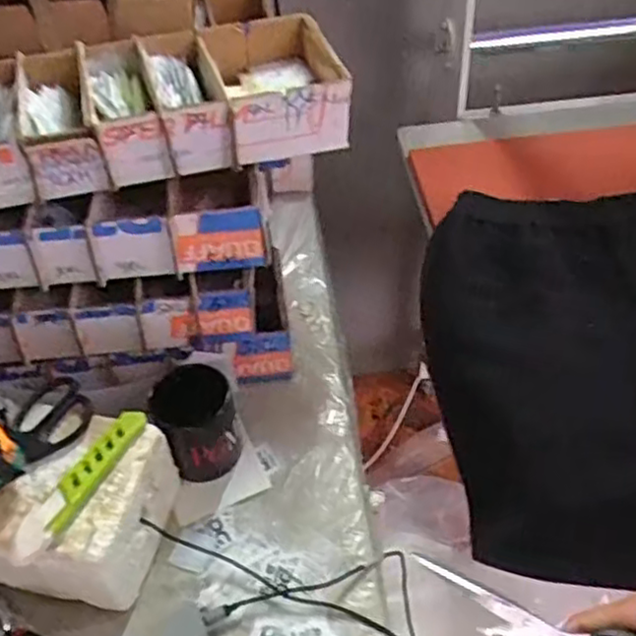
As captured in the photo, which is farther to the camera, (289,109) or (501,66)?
(501,66)

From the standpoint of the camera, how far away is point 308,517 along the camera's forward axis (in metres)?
0.692

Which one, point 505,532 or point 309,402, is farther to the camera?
point 309,402

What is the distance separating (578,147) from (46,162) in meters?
0.639

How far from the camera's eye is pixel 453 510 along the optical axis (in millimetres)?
1007

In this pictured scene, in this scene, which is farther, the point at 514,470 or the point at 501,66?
the point at 501,66

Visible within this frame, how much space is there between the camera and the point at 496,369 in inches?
26.43

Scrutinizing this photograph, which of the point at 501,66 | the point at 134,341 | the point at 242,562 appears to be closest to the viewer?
the point at 242,562

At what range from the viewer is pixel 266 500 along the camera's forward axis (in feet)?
2.326

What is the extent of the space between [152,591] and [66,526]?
12.3 cm

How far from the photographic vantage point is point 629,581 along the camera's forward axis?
55.8 cm

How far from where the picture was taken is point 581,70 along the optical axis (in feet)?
3.621

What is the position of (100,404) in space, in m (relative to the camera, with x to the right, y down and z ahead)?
(-0.208, 0.082, 0.662)

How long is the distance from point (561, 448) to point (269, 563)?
0.956 ft

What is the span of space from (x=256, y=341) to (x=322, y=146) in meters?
0.221

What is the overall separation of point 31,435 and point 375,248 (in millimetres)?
818

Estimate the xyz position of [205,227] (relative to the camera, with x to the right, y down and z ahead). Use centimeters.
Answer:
(-11.0, -8.8, 67.9)

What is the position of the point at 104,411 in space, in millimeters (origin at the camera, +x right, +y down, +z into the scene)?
(-203, 89, 661)

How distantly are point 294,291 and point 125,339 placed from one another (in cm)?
26.7

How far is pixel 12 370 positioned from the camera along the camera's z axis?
75.7cm

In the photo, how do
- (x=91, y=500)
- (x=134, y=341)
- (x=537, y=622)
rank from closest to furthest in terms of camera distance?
(x=537, y=622) < (x=91, y=500) < (x=134, y=341)

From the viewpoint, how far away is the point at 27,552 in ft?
1.801

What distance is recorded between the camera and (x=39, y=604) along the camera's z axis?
64.7 cm
